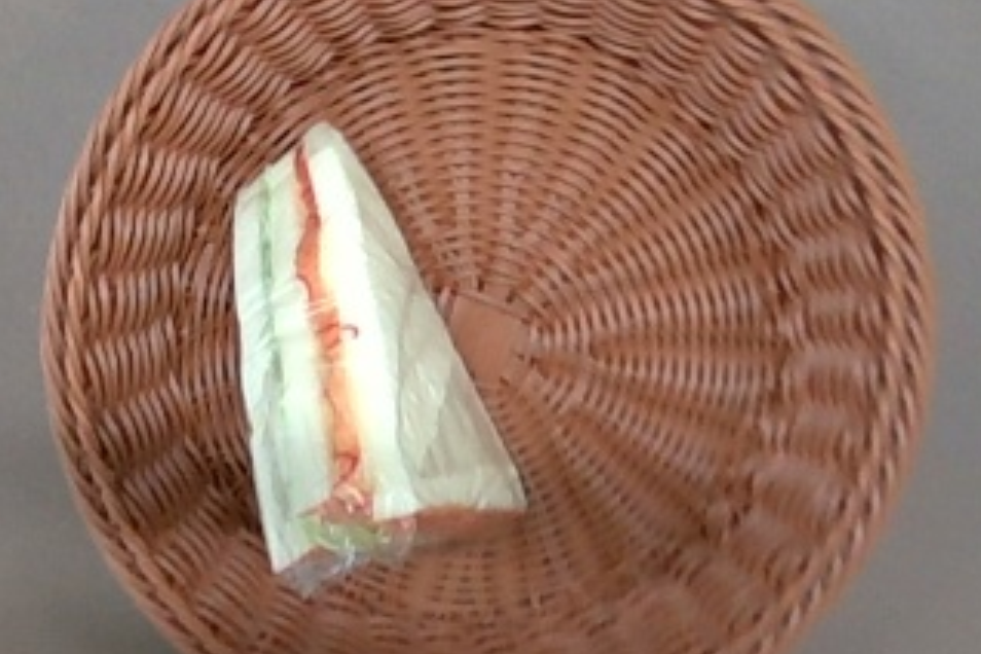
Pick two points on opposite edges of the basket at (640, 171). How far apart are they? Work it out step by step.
Real size ≈ 29.0 cm
Edge pixels: (44, 322), (930, 322)
Size in the image = 930 − 44 = 886 px
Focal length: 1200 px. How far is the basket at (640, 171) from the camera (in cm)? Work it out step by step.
Depth = focal length × real size ÷ size in the image = 1200 × 29.0 ÷ 886 = 39.3 cm
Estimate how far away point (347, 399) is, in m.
0.349
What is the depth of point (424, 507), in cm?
33.8
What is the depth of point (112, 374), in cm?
41.5
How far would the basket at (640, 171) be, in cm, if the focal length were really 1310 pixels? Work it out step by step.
Depth = focal length × real size ÷ size in the image = 1310 × 29.0 ÷ 886 = 42.9 cm
